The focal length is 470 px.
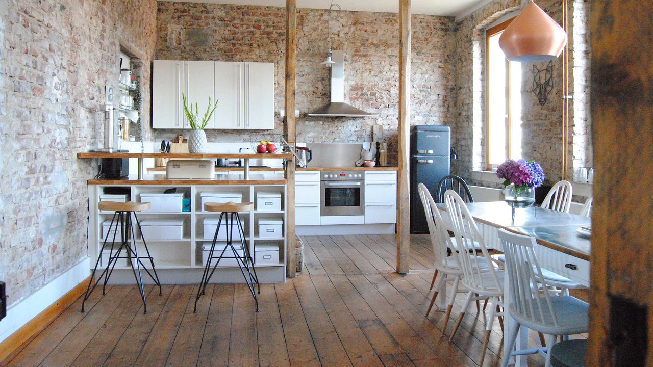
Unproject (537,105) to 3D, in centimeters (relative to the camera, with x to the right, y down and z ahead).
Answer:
(251, -93, 562)

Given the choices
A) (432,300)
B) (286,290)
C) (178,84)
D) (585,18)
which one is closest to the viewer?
(432,300)

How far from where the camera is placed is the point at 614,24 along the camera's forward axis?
700mm

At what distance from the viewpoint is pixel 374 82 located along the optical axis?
24.7ft

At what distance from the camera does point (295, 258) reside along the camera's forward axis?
4605 mm

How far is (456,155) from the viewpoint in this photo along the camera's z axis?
7.57 meters

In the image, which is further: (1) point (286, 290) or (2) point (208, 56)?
(2) point (208, 56)

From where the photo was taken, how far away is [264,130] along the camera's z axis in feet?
23.5

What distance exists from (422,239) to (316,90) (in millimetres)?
2791

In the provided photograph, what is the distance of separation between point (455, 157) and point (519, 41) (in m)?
4.59

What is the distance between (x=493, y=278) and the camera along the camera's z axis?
2.92 meters

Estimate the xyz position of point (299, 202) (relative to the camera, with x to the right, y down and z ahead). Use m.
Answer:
(-0.38, 0.27, 6.66)

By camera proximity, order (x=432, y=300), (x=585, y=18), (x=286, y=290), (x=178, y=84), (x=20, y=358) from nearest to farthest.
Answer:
1. (x=20, y=358)
2. (x=432, y=300)
3. (x=286, y=290)
4. (x=585, y=18)
5. (x=178, y=84)

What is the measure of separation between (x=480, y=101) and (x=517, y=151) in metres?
1.19

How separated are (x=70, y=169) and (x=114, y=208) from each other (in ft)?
1.61

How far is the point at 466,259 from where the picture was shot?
2.89 m

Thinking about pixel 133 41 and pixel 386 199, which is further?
pixel 386 199

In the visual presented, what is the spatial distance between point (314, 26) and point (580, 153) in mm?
4274

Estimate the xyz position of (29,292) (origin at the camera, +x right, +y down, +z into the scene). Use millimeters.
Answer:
(-1944, 717, 3092)

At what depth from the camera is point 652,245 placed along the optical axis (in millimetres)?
654

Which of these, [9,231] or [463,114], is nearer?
[9,231]

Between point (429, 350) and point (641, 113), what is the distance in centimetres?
243

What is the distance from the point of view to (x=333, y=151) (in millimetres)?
7395
